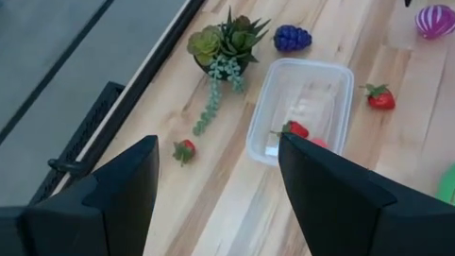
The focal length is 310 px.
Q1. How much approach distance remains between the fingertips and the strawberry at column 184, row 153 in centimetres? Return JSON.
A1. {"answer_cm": 32.1}

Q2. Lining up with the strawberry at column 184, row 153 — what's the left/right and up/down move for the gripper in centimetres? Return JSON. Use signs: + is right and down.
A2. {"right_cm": -1.8, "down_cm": 19.5}

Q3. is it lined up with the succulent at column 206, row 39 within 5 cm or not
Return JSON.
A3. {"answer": true}

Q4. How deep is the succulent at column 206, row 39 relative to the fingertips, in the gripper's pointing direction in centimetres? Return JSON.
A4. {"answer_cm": 41.7}

